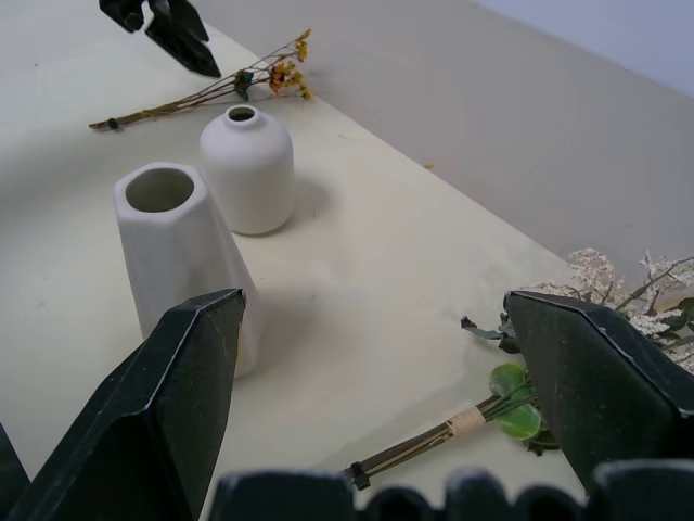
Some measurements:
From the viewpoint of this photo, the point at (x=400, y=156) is 44.4 centimetres away.
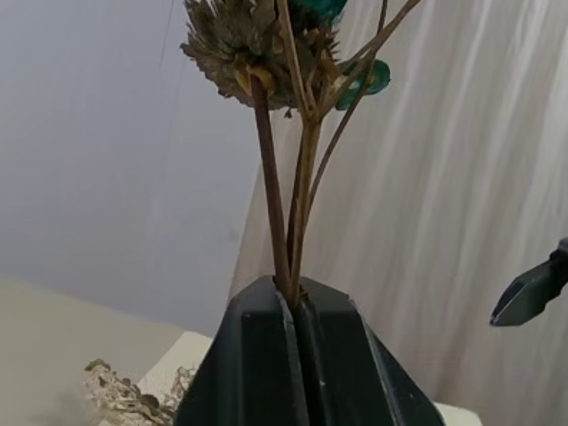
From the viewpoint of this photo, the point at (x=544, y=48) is 148.7 centimetres away.
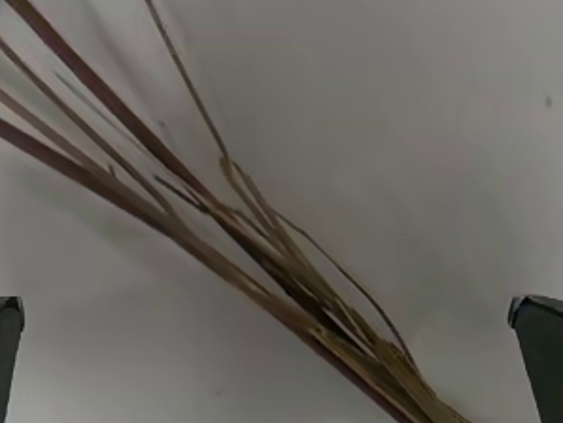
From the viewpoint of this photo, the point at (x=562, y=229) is 12.8 centimetres away.
